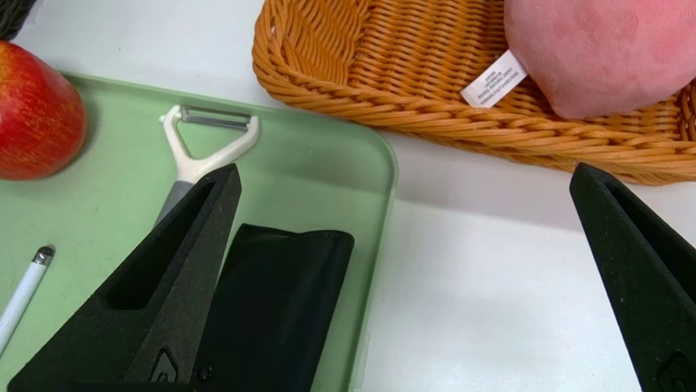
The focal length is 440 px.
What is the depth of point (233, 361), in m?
0.220
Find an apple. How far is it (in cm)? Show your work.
Position in the image: (11, 115)
Opposite edges: (11, 43), (11, 179)
Apparent size = 179 - 43 = 136 px
Physical size ≈ 7.9 cm
Depth = focal length × physical size / apparent size = 440 × 7.9 / 136 = 25.6 cm
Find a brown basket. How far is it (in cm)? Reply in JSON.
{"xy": [379, 25], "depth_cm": 31.7}
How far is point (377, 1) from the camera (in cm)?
32.3
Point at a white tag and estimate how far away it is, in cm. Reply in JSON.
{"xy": [504, 75], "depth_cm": 28.1}
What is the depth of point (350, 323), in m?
0.261
